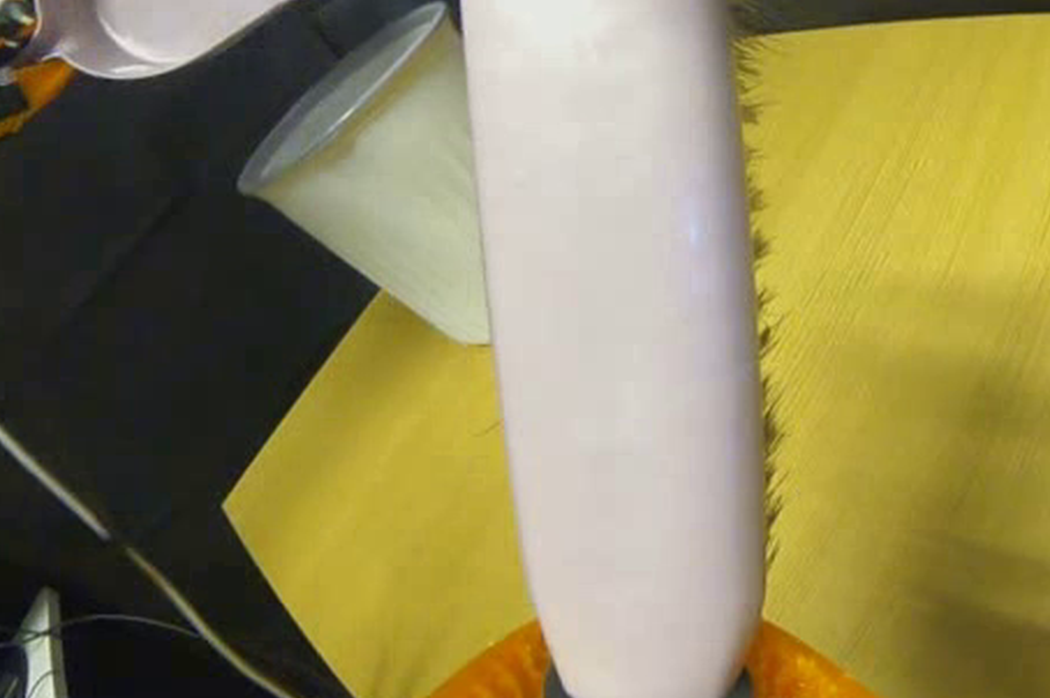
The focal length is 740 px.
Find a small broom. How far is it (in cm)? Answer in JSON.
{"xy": [616, 290], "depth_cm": 9.1}
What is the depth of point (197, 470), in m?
1.071
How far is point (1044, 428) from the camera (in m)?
0.330
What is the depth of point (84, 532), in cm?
97.0
